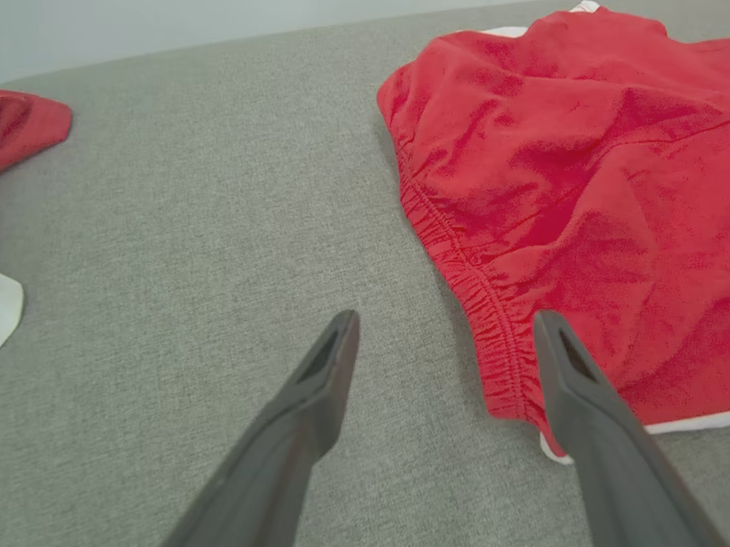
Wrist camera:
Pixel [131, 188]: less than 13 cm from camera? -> no
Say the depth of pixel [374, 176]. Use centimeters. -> Around 24.0 cm.
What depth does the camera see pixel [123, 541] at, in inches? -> It's roughly 6.5 in from the lens.
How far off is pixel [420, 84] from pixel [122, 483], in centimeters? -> roughly 21.7 cm
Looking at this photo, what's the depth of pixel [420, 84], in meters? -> About 0.229 m.
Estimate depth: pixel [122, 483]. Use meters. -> Pixel [122, 483] sits about 0.173 m away.
